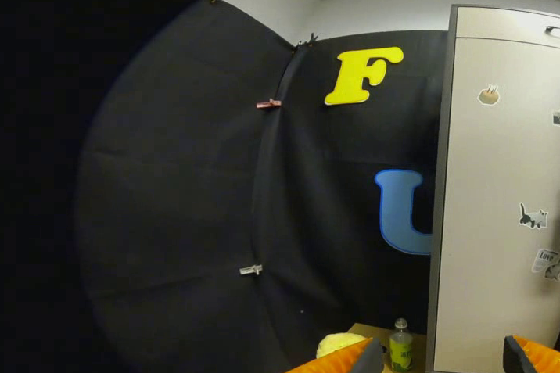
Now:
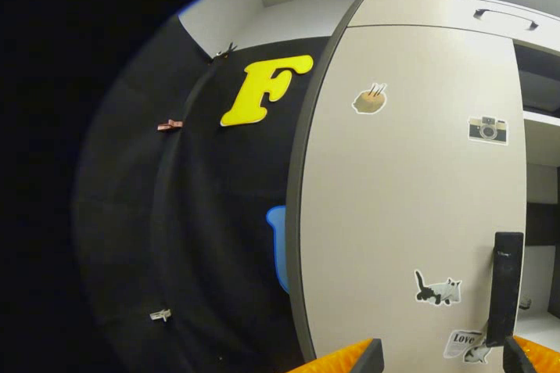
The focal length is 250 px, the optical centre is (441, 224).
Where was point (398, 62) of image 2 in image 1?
[502, 70]
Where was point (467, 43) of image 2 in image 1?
[546, 56]
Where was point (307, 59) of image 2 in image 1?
[397, 51]
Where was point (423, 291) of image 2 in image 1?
[524, 218]
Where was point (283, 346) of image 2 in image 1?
[372, 300]
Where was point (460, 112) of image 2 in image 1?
[546, 106]
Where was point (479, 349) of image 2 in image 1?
[555, 267]
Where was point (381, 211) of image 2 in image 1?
[501, 166]
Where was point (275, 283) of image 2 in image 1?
[379, 239]
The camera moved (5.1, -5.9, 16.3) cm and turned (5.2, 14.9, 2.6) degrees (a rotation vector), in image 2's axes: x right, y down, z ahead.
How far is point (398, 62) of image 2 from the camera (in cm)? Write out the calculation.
In image 1: (502, 70)
Lens distortion: too large to triangulate
Depth ≈ 24.8 cm
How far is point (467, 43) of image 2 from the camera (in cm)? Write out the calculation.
In image 1: (546, 56)
Lens distortion: too large to triangulate
Depth ≈ 26.2 cm
